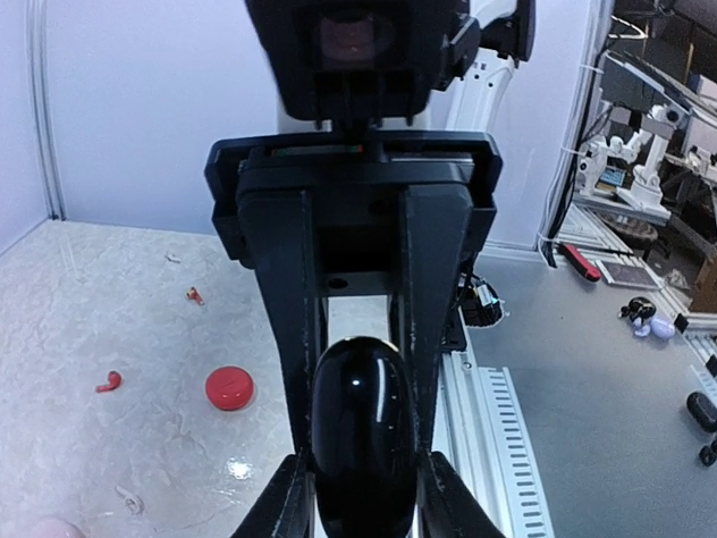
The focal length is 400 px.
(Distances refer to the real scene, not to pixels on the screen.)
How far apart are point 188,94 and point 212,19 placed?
5.38 inches

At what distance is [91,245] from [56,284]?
0.390 ft

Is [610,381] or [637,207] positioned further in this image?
[637,207]

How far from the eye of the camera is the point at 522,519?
0.281m

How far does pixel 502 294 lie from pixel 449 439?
28.9cm

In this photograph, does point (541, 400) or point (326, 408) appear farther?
point (541, 400)

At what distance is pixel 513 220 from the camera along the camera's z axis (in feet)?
2.318

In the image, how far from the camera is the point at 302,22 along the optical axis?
0.060 metres

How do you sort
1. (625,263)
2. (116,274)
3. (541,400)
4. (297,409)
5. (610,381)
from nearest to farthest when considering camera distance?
(297,409)
(541,400)
(610,381)
(116,274)
(625,263)

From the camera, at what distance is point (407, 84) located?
8.0 cm

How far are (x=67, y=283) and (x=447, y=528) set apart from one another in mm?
626

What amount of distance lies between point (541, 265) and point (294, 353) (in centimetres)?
67.5

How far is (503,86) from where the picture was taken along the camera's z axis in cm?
40.4

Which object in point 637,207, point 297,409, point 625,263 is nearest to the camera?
point 297,409

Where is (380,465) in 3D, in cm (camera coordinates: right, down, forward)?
(0.4, 3.8, 7.2)

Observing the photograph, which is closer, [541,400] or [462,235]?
[462,235]

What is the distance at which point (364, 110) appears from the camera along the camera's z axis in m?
0.089

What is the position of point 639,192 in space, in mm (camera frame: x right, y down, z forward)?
(897, -246, 1049)

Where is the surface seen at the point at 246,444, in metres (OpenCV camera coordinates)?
(-0.102, 0.159, 0.332)

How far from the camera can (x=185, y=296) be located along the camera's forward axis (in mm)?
504

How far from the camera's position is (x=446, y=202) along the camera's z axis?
11.2 cm

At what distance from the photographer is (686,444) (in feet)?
1.113

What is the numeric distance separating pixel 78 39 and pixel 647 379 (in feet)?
3.581
